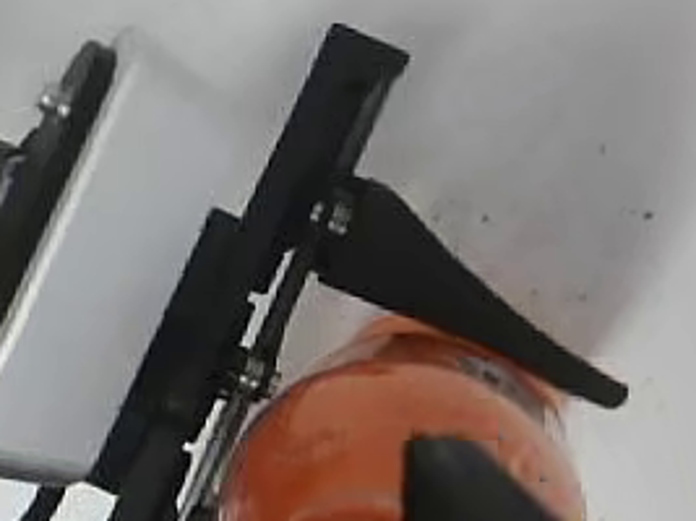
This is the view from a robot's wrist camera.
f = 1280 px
Q1. Tell me the distance between the surface at (483, 16) and the surface at (168, 165).
A1. 8.8 inches

Q2. Relative to the camera, is the surface at (420, 238) farther off than the surface at (207, 115)? Answer yes or no.
A2. yes

Q3. So how far away from us is the surface at (168, 165) in this picture?
A3. 7.4 inches

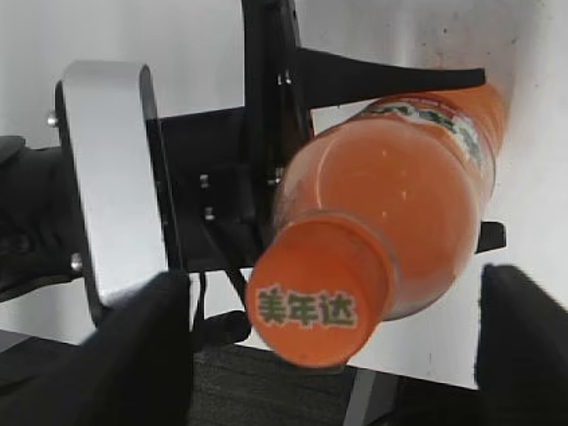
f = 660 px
Q4. Tell me the distance between the surface at (305, 153) and the surface at (506, 11).
A4. 7.4 inches

Q5. Relative to the camera, is the surface at (520, 399) farther off than the surface at (89, 141)? Answer yes or no.
A5. no

Q6. So how far away from us is the surface at (128, 112) in this picture?
A6. 7.4 inches

